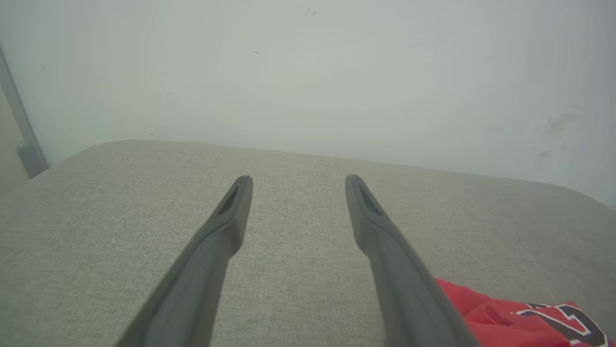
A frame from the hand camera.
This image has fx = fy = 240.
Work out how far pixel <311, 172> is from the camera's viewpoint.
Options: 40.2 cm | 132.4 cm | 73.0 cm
40.2 cm
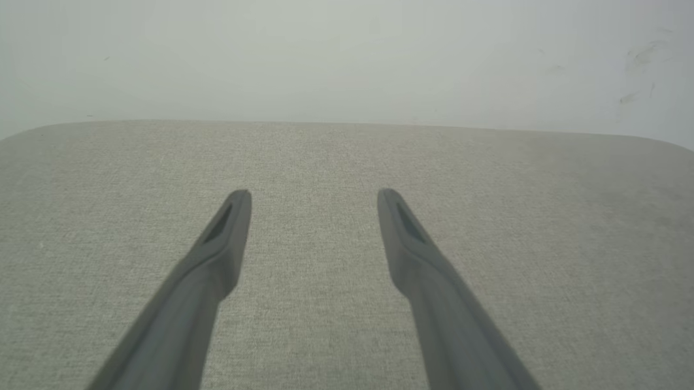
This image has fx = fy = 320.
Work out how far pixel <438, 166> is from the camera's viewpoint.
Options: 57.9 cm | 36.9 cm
36.9 cm
